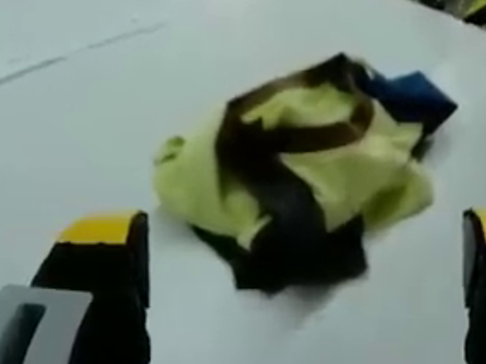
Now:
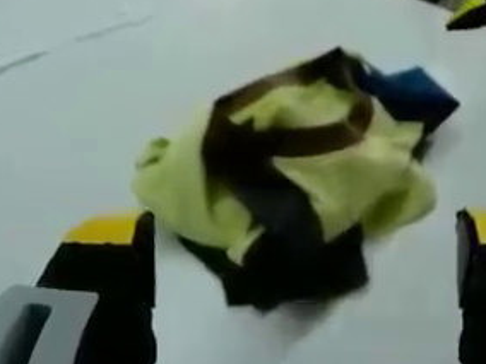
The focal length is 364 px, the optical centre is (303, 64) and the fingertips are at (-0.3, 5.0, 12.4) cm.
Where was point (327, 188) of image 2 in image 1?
[329, 182]
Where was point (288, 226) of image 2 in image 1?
[293, 216]
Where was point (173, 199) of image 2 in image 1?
[188, 192]
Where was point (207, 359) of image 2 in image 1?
[216, 339]
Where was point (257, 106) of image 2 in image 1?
[265, 107]
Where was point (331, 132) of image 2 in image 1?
[333, 131]
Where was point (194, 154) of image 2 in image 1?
[207, 151]
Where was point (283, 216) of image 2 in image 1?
[289, 207]
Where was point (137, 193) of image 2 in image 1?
[155, 188]
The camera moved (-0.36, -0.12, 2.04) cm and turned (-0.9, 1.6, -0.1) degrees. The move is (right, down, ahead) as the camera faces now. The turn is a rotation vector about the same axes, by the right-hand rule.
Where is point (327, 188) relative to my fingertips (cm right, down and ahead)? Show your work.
Match in image 1: (329, 182)
Lens distortion: too large to triangulate
Depth ~ 20.8 cm
Right of the camera ~ 1.4 cm
Down from the camera ~ 7.4 cm
Offset = (right, down, depth) - fingertips = (1.4, 7.4, 20.8) - (-0.3, 5.0, 12.4) = (1.7, 2.4, 8.4) cm
Is that point where the fingertips would close? no
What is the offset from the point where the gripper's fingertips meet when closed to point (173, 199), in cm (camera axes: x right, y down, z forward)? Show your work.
Match in image 1: (188, 192)
Lens distortion: too large to triangulate
Depth ~ 21.1 cm
Right of the camera ~ -8.3 cm
Down from the camera ~ 8.6 cm
Offset = (right, down, depth) - fingertips = (-8.3, 8.6, 21.1) - (-0.3, 5.0, 12.4) = (-8.0, 3.6, 8.7) cm
Is that point where the fingertips would close? no
